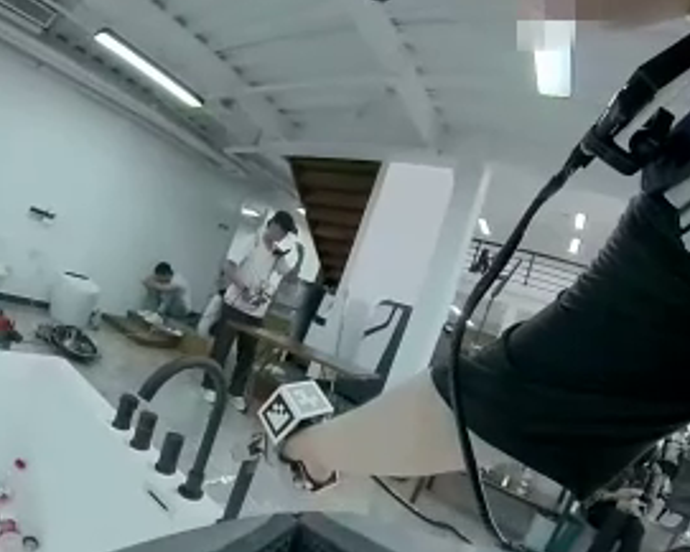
### Estimate how far the surface at 299,125 lies from the surface at 357,49 in the physical scene.
1.71m

### Estimate how far from the lens the surface at 477,67 is.
2.54m

### Tell me which of the surface at 342,235 and the surface at 49,298 sits nearer to the lens.
the surface at 49,298

### Which is nearer to the camera, would you say: the surface at 31,311 or the surface at 357,49?
the surface at 357,49

